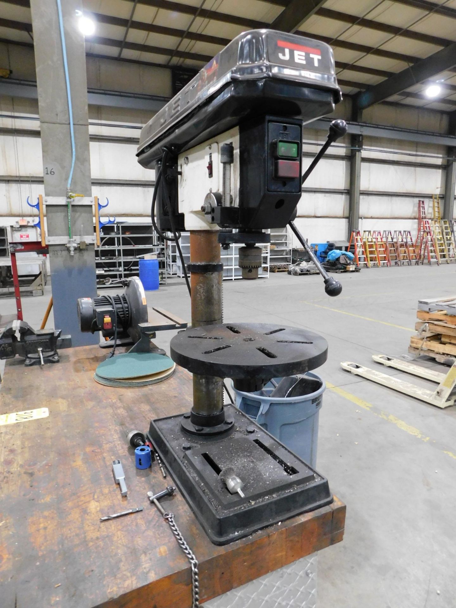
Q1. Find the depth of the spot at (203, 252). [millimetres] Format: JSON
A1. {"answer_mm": 1338}

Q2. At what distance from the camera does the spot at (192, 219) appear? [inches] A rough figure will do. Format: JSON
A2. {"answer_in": 54}

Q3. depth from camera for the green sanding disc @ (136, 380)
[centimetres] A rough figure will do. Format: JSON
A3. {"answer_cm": 178}

